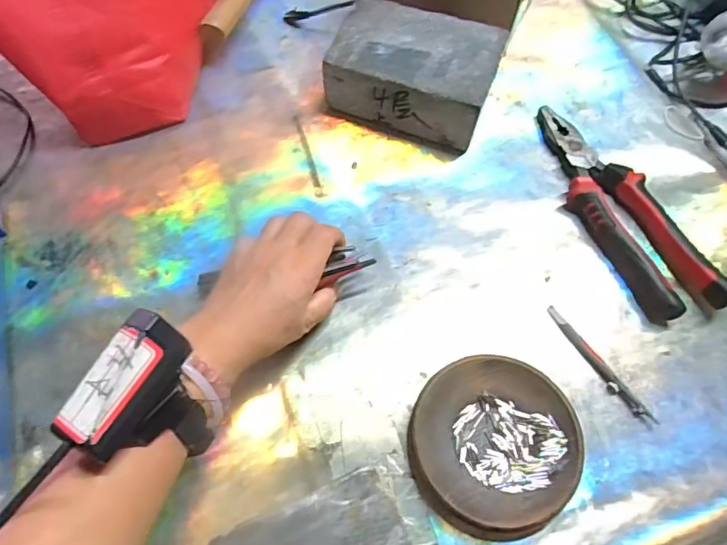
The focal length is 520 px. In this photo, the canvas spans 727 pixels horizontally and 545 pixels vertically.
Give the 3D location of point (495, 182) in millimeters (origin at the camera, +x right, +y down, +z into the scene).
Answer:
(119, -81, 473)

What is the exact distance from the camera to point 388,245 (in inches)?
17.58

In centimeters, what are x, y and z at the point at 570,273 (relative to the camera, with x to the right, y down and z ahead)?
(16.7, 0.1, 42.9)

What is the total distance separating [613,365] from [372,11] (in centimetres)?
37.5

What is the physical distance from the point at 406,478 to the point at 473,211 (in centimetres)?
22.7

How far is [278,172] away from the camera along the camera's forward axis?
1.583 feet

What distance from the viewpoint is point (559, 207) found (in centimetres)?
46.2

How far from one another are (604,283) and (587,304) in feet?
0.077

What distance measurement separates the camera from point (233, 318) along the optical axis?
337mm

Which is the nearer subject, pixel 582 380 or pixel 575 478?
pixel 575 478

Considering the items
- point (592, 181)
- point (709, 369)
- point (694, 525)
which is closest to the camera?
point (694, 525)

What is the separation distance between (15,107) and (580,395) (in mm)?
603

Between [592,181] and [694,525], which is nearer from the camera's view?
[694,525]

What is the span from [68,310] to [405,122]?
0.340m

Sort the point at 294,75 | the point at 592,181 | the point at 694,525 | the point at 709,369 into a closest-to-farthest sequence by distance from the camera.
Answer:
the point at 694,525, the point at 709,369, the point at 592,181, the point at 294,75

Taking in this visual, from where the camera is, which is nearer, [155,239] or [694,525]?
[694,525]

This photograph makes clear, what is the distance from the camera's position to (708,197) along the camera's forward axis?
460mm

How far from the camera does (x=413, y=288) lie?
0.431 m

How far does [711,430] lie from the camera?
1.247ft

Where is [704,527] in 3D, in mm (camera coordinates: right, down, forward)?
(223, 167, 355)

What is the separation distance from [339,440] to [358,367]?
5.4 centimetres

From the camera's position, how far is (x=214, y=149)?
19.45 inches

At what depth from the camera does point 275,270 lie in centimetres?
35.8
